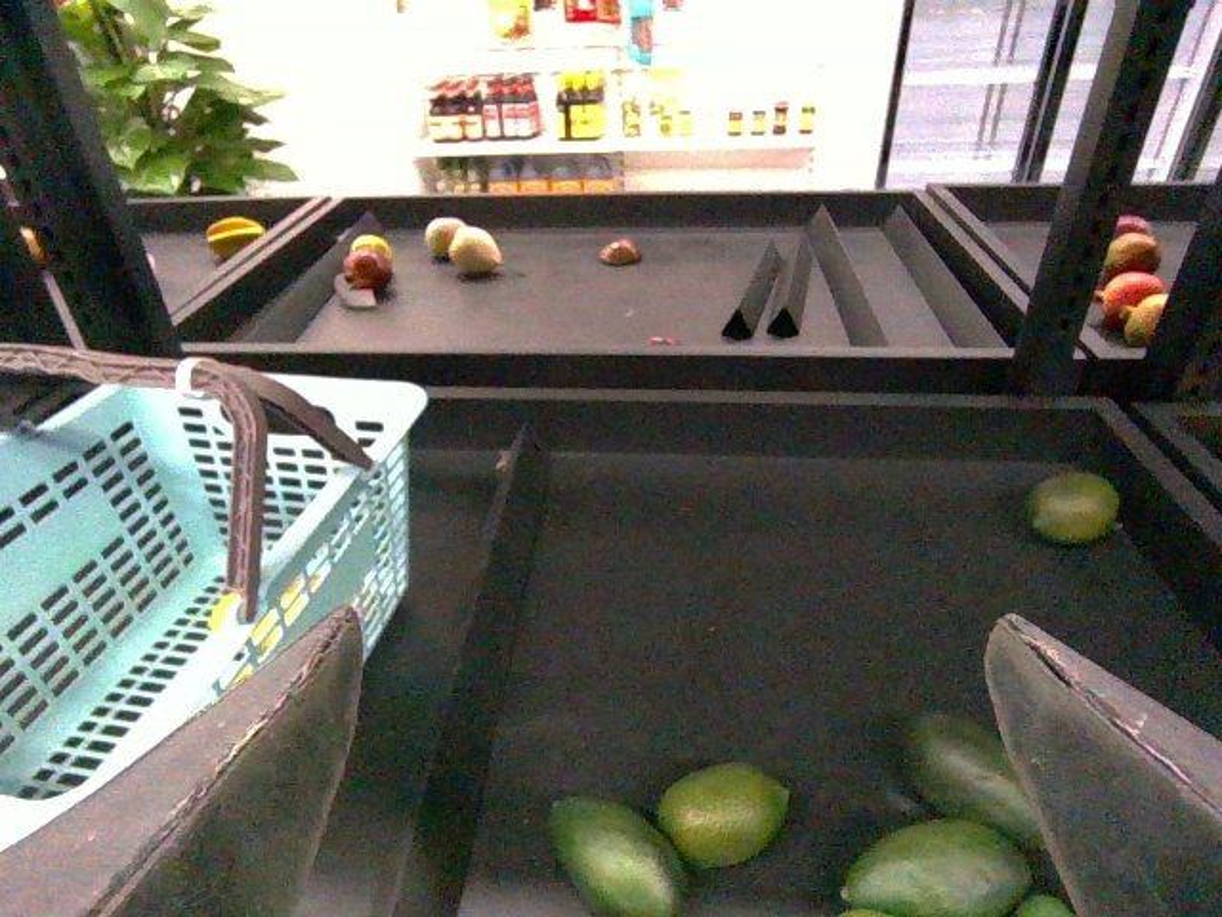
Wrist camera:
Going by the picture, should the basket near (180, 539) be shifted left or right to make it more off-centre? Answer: Left
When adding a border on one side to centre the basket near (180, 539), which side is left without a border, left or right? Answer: Right
